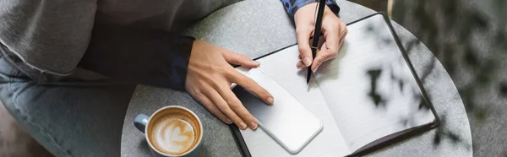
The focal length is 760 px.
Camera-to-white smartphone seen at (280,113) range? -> approx. 42.5 in
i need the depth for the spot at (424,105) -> approx. 42.1 in
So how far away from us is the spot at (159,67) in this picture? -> approx. 43.8 in
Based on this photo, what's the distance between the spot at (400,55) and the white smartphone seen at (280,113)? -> approx. 8.1 in
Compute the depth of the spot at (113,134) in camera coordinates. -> approx. 47.8 in
